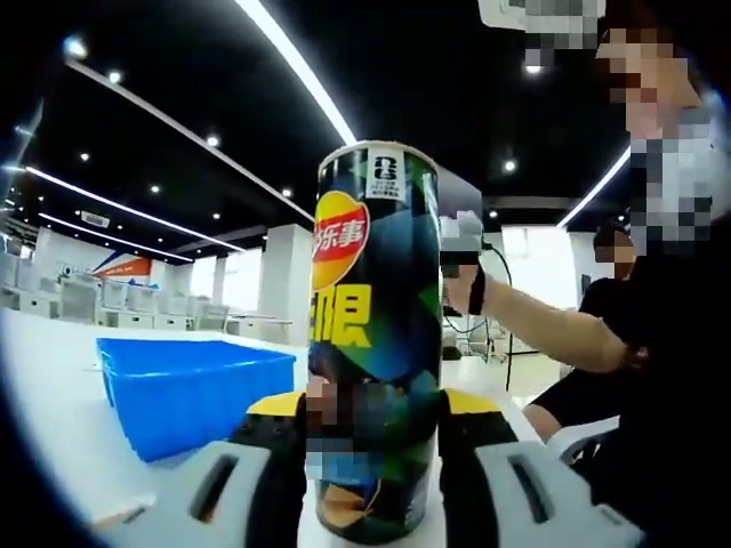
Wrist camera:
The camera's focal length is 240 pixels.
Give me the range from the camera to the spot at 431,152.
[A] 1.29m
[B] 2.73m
[B]
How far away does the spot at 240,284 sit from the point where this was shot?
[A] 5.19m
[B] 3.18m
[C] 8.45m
[A]
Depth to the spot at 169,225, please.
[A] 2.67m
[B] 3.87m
[B]
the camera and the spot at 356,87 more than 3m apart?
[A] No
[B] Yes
[A]
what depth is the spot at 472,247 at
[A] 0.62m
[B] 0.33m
[B]
